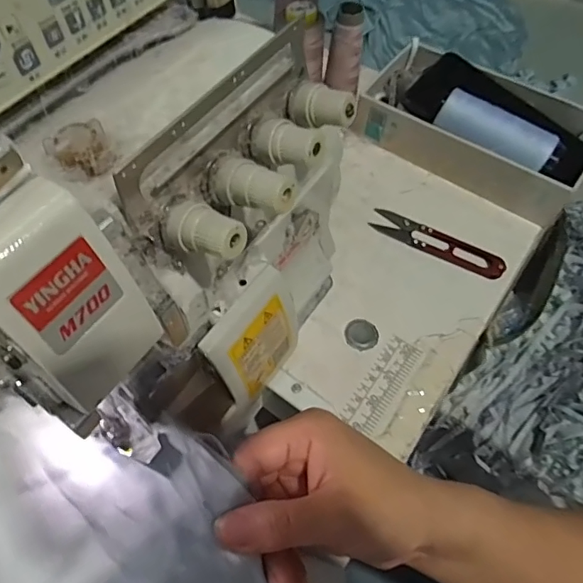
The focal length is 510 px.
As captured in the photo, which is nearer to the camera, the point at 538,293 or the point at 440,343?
the point at 440,343

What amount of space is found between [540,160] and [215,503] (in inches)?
15.10

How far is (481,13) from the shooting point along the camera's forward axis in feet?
6.65

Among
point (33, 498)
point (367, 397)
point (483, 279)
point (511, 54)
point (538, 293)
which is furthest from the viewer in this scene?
point (511, 54)

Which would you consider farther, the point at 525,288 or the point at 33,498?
the point at 525,288

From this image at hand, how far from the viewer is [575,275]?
83.0cm

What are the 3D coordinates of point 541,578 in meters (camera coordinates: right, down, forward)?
(0.145, 0.167, 0.323)

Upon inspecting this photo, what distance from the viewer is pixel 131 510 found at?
9.48 inches

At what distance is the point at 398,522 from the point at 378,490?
1.7 cm

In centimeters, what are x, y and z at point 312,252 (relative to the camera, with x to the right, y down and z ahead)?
(1.6, -3.2, 40.8)

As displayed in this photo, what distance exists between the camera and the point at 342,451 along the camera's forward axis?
0.897ft

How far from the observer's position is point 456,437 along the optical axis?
0.87 metres

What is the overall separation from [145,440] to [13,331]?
0.12 meters

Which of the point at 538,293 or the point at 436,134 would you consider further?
the point at 538,293

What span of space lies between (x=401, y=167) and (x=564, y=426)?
49.9cm

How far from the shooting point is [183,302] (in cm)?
24.8

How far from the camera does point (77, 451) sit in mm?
251

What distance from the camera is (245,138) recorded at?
0.815 ft

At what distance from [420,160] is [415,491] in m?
0.34

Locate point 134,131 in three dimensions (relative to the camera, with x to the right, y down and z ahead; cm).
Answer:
(-7.4, -7.6, 23.1)

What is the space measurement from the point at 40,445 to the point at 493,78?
1.688ft

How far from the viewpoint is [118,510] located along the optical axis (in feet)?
0.79

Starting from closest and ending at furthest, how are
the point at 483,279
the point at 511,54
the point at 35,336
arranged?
1. the point at 35,336
2. the point at 483,279
3. the point at 511,54
